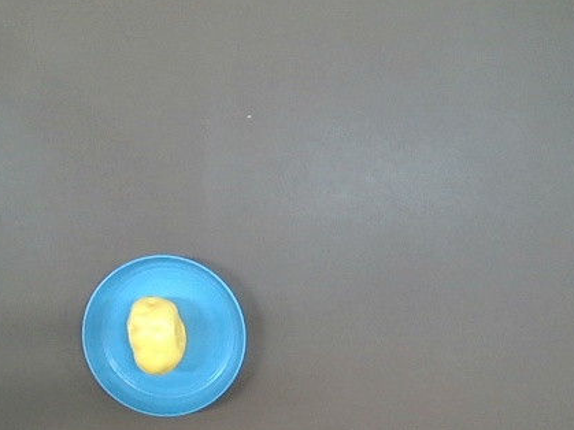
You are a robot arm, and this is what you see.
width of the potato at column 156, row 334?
6.7 cm

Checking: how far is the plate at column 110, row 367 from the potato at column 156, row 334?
9.8 cm

